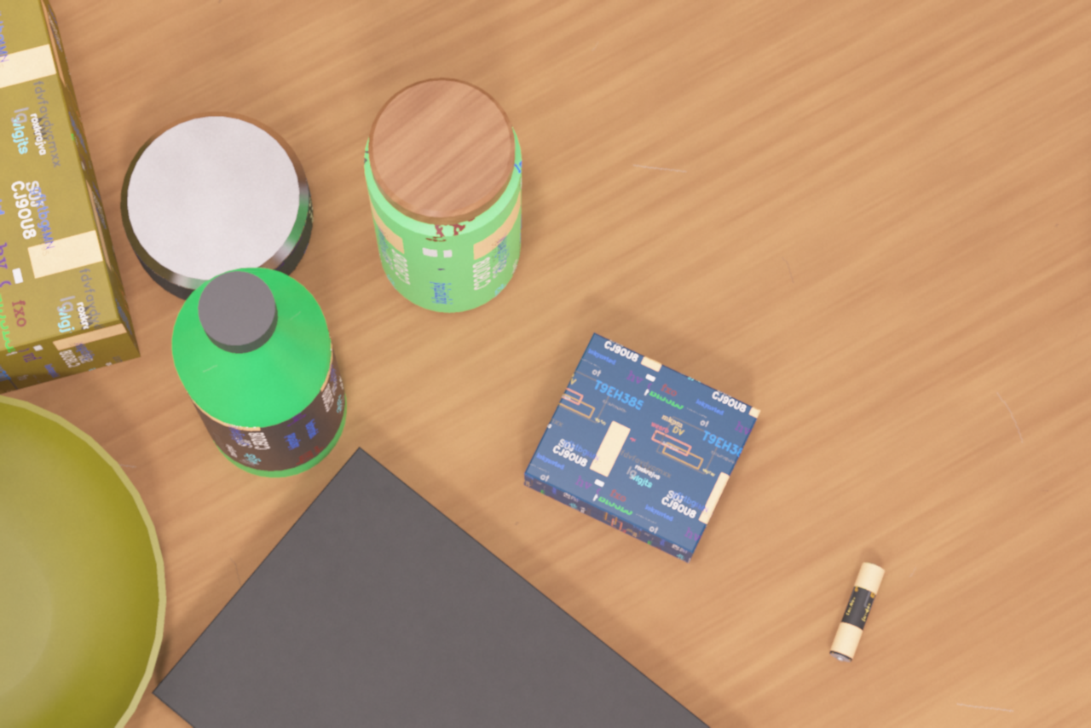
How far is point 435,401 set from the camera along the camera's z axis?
1.148m

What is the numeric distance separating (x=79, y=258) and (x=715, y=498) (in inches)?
11.67

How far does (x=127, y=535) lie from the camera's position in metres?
1.106

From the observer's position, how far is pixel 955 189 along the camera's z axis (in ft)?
3.857

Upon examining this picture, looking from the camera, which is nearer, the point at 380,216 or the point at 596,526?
the point at 380,216

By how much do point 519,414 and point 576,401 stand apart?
0.038 m

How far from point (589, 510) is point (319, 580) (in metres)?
0.124

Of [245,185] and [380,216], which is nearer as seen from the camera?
[380,216]

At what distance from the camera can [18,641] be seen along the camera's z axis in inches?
43.86

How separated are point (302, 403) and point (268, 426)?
0.063 feet

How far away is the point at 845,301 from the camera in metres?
1.162

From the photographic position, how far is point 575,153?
1.178m

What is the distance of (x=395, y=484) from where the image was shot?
1113 millimetres

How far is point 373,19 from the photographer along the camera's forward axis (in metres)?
1.193

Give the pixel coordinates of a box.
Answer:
(640, 447)

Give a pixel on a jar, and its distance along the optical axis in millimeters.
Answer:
[445,193], 1021 millimeters

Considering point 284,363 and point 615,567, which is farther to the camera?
point 615,567

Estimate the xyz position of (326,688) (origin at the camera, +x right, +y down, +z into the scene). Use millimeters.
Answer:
(-95, 140, 1091)

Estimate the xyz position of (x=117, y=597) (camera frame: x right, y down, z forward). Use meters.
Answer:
(-0.188, 0.103, 1.109)
